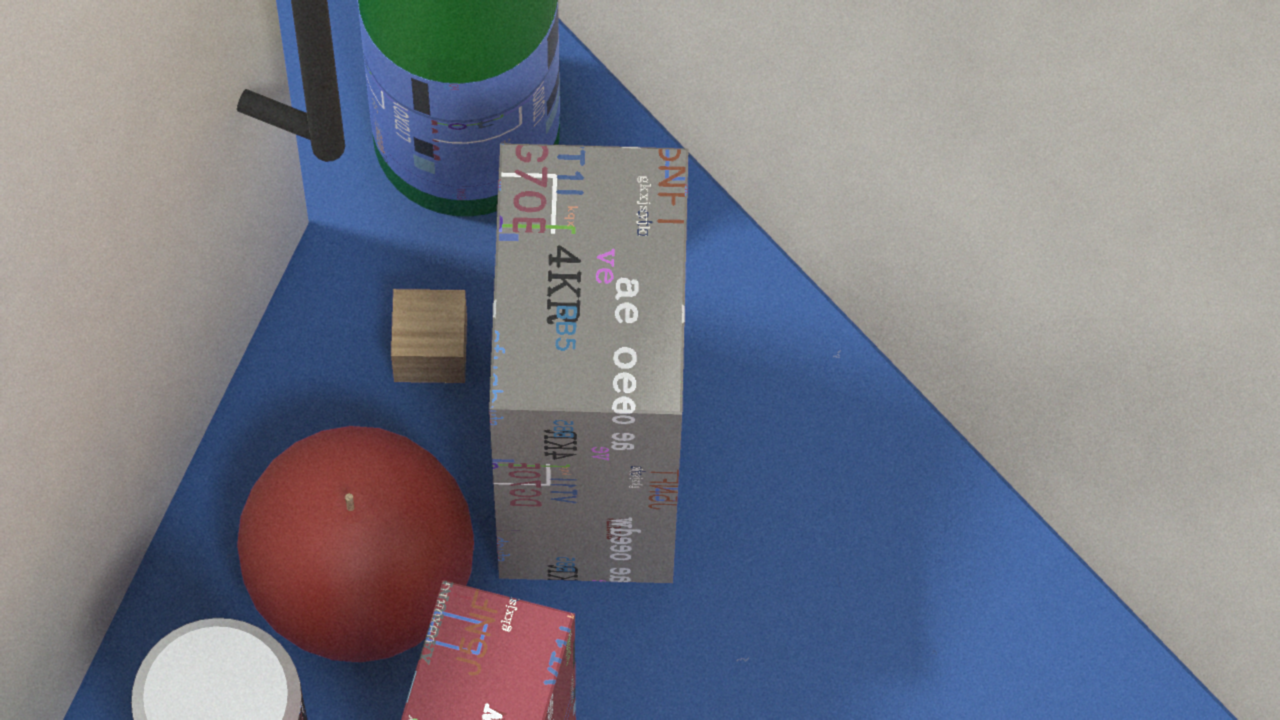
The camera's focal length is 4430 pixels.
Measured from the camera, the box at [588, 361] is 1.4m away.
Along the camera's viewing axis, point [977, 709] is 1.5m out.
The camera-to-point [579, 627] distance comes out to 1.5m.
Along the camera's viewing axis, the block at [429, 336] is 1.5m out.
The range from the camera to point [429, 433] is 1.6m.
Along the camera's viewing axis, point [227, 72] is 1.4m out.
